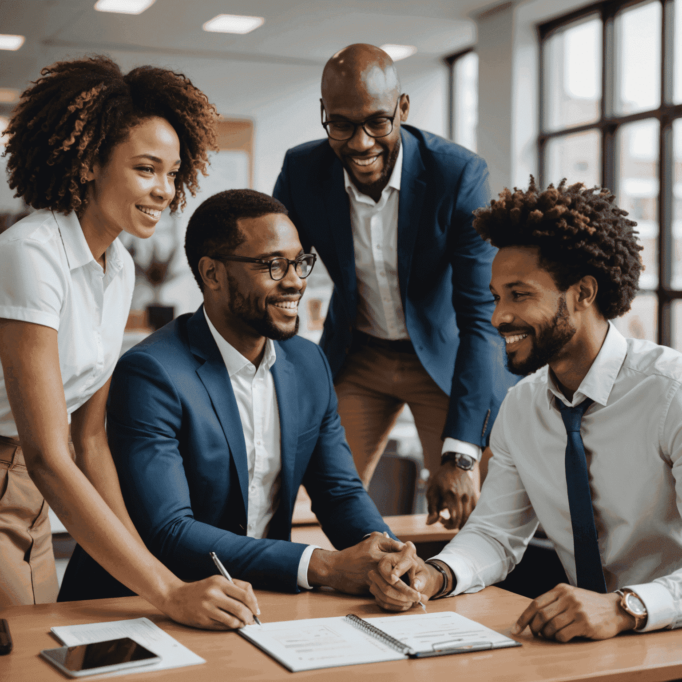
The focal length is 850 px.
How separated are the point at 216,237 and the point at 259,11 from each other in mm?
4795

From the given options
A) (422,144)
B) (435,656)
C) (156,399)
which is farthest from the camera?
(422,144)

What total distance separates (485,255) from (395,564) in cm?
121

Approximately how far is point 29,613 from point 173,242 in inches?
248

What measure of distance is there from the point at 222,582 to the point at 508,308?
88 cm

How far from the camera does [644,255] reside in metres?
5.31

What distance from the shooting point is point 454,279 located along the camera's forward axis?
8.55 ft

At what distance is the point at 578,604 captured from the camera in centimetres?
139

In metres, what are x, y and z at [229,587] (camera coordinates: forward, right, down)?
(1.44, -0.19, 0.42)

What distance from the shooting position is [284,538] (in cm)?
206

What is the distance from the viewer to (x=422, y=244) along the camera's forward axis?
258 centimetres

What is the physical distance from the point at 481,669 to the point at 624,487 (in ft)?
2.21

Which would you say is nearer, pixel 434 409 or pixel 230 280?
pixel 230 280

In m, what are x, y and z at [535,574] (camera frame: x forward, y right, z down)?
(2.09, 0.48, 0.57)

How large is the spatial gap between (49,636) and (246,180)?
262 inches

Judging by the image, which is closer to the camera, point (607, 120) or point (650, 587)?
point (650, 587)

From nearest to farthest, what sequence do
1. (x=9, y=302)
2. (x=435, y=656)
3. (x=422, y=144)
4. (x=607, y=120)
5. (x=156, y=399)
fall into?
(x=435, y=656), (x=9, y=302), (x=156, y=399), (x=422, y=144), (x=607, y=120)

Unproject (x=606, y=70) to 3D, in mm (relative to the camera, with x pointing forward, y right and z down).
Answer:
(5836, 1813, -1847)

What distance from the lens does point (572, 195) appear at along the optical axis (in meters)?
1.93

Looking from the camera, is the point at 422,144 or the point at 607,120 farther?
the point at 607,120

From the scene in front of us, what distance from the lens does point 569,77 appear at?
6270 mm

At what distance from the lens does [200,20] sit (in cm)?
653

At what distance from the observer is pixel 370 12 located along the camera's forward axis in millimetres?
6336
